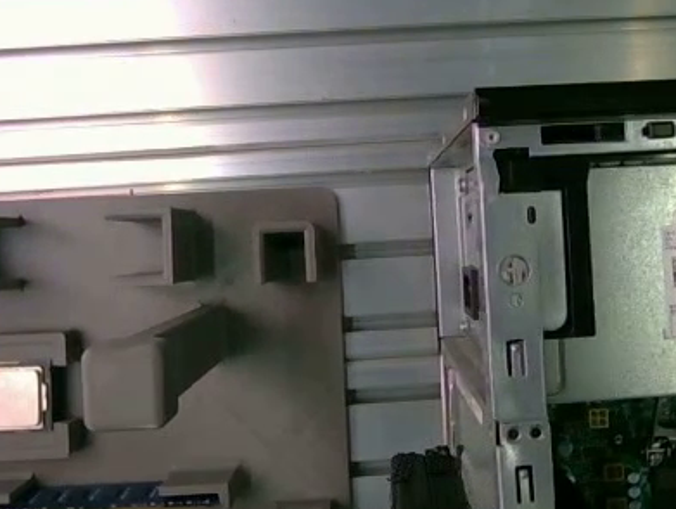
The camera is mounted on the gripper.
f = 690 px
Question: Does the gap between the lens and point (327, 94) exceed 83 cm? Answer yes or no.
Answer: no

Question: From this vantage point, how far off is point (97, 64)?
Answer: 38.6 cm

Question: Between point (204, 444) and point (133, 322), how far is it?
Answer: 7.6 cm

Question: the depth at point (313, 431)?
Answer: 38.0 cm

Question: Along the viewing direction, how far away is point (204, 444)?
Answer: 38.2 cm

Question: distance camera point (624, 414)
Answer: 35.6 cm

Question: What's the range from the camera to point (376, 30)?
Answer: 37.8 cm

